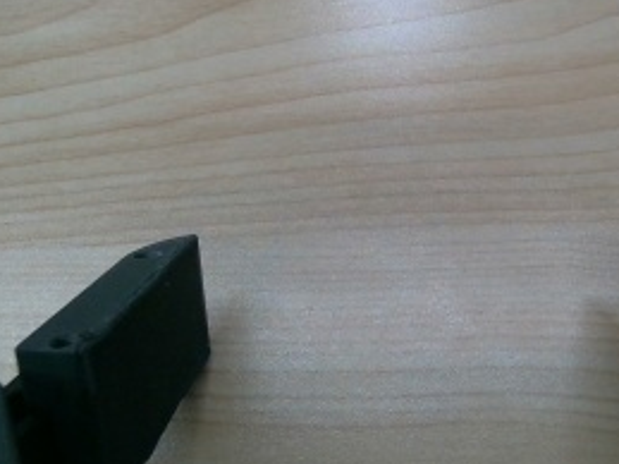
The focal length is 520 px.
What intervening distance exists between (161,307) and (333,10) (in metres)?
0.104

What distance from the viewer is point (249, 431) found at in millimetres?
96

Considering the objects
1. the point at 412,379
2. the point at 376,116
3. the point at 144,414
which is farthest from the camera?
the point at 376,116

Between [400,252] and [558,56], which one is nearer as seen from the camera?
[400,252]

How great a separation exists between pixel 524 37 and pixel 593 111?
29 millimetres

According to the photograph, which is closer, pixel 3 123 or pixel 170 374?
pixel 170 374

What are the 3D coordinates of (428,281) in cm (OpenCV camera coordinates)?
(2.5, 1.0, 10.5)

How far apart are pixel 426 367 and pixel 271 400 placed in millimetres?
30

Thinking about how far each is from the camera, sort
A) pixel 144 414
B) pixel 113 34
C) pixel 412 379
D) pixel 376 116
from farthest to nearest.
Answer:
pixel 113 34
pixel 376 116
pixel 412 379
pixel 144 414

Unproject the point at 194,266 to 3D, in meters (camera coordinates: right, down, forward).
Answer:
(-0.018, 0.006, 0.087)

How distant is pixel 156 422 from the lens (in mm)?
75

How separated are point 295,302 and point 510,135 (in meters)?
0.064

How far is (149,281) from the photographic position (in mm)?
75

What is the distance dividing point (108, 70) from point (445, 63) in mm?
88

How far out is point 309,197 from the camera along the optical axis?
118mm

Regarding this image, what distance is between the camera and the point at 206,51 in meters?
0.143

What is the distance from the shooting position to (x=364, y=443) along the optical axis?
0.092m

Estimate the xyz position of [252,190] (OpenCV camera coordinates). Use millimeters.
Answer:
(-12, -9, 120)

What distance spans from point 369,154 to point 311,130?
1.6cm

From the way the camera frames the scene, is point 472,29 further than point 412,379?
Yes

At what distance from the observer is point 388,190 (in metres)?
0.116

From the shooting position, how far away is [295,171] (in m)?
0.121

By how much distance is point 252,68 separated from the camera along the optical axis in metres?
0.138
